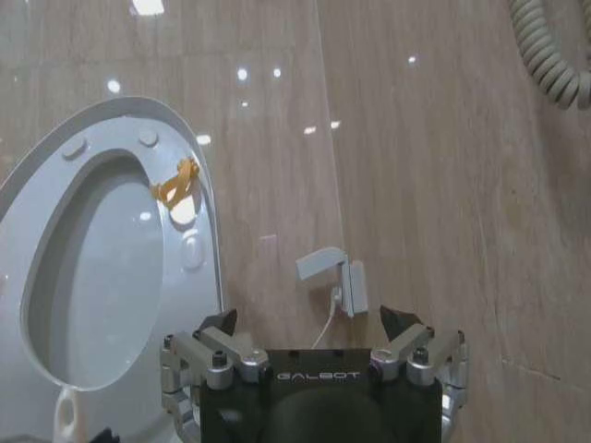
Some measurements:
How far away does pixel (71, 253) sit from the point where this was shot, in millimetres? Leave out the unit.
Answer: 513
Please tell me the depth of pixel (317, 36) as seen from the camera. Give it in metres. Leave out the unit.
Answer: 0.894
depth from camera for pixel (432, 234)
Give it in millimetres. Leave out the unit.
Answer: 356
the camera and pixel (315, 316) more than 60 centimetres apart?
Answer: yes
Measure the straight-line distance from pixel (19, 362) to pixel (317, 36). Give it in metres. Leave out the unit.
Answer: 0.863
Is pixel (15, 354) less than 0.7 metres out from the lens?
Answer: yes
